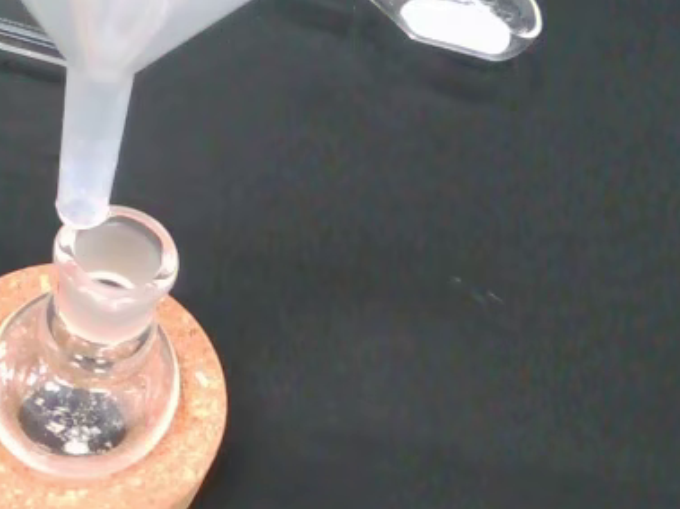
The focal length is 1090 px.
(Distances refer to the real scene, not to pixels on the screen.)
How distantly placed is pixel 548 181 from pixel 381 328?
99mm

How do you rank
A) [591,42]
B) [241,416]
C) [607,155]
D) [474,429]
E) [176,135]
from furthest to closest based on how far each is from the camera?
[591,42] → [607,155] → [176,135] → [474,429] → [241,416]

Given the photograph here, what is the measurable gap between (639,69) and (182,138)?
199 millimetres

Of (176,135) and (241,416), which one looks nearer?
(241,416)

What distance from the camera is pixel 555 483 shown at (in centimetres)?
34.1

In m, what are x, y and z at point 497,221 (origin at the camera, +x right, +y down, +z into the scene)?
(0.055, -0.012, 0.393)

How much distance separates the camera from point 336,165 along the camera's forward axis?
1.260ft

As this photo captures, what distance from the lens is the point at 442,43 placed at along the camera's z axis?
43.2 cm

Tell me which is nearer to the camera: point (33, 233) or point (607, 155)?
point (33, 233)

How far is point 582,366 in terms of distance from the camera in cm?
36.9

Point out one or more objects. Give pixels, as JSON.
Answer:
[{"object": "small clear glass round-bottom flask", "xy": [81, 389]}]

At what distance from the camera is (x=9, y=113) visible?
354mm

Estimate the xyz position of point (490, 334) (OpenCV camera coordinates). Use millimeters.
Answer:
(50, 26, 365)

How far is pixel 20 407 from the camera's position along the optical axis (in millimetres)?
261

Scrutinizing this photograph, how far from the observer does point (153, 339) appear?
255 millimetres

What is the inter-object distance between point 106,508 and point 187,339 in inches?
2.09

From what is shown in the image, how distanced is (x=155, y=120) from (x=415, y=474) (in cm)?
14.7

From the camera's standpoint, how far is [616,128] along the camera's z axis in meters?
0.437
